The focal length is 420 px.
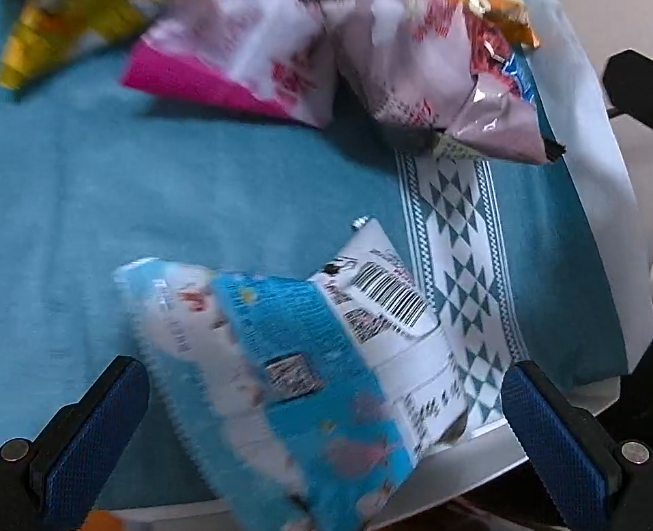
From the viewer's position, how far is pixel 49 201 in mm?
139

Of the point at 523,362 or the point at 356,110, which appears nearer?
the point at 523,362

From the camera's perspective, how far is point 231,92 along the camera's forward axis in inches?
6.16

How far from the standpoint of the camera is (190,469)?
0.143 meters

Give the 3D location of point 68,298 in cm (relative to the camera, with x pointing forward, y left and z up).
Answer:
(13.8, 9.8, -1.4)

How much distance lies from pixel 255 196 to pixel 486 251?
0.128 metres

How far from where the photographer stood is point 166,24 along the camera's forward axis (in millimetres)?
127

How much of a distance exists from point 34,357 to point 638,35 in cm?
93.0

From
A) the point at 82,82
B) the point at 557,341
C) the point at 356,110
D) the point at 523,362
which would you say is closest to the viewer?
the point at 523,362

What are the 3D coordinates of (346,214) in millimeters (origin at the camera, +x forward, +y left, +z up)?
(189, -9, 23)

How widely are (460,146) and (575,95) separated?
14.4 centimetres

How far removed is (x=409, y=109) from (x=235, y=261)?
91 millimetres

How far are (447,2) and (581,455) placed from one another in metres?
0.155

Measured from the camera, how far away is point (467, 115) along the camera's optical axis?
0.147 metres

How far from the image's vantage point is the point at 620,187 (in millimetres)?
211

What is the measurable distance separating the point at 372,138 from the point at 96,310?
149 mm

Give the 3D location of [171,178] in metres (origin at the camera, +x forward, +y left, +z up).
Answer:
(0.161, 0.063, 0.035)

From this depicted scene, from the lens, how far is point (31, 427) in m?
0.122

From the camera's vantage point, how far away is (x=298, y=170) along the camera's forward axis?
18.4cm

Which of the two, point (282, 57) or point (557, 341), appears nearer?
point (282, 57)

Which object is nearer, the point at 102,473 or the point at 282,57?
the point at 102,473

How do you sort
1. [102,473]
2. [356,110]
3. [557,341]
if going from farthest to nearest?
[557,341]
[356,110]
[102,473]

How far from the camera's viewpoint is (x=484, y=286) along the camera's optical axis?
215mm
